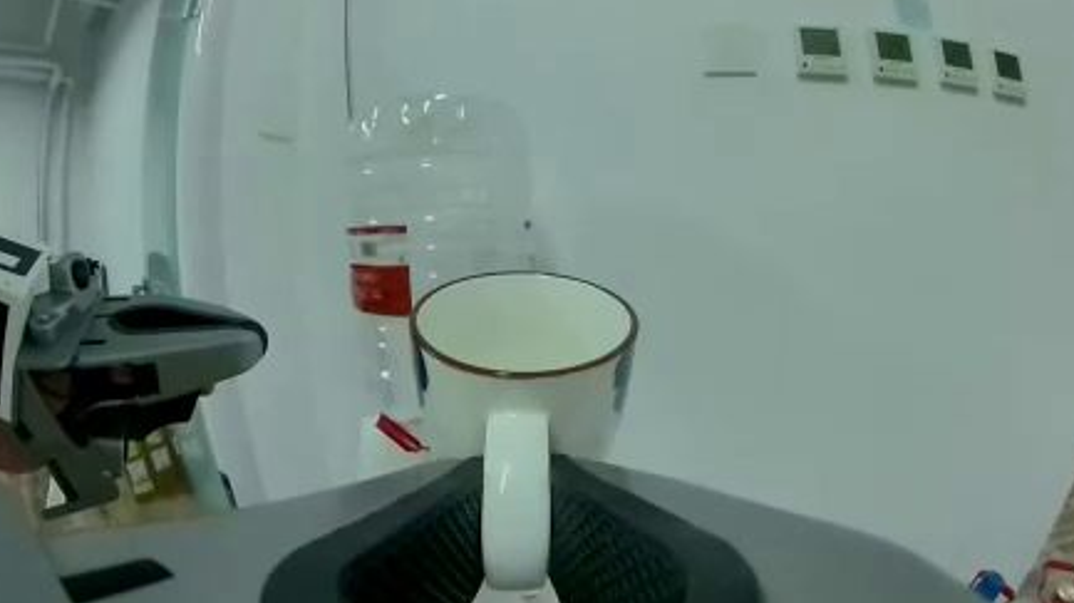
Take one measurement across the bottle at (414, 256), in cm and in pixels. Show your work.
Real size ≈ 21.9 cm
Edge pixels: (348, 262), (536, 247)
Size in pixels = √((536 - 348)² + (262 - 247)²) = 189 px
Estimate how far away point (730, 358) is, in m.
0.542
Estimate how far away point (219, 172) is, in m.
0.675
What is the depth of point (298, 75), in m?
0.803
